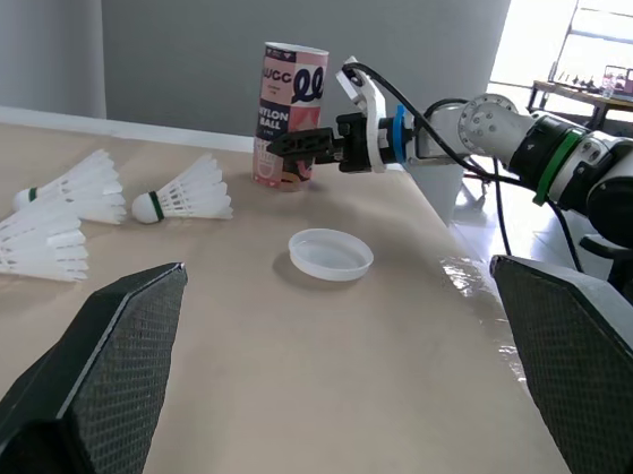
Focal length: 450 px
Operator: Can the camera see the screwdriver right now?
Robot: No
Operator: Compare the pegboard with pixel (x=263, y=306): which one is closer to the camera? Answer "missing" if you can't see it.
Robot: missing
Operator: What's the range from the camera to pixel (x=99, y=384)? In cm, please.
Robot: Approximately 6 centimeters
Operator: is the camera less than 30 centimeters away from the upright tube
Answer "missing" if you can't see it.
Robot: No
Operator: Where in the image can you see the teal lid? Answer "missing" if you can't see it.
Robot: missing
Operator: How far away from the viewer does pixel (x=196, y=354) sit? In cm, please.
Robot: Approximately 24 centimeters
